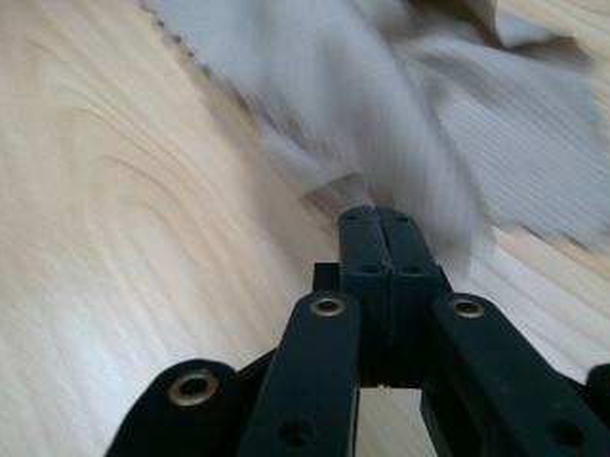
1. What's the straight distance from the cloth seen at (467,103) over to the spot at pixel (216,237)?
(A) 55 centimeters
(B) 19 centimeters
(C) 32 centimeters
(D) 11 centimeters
(D)
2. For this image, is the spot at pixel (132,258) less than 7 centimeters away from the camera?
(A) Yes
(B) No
(B)
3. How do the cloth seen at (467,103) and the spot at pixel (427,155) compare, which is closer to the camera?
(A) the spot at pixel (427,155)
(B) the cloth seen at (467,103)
(A)
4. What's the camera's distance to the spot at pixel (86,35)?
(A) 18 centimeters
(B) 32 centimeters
(A)
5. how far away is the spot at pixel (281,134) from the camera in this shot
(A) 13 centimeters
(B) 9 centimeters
(A)
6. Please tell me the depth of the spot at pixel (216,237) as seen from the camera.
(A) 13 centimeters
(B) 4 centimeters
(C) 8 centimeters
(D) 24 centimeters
(A)
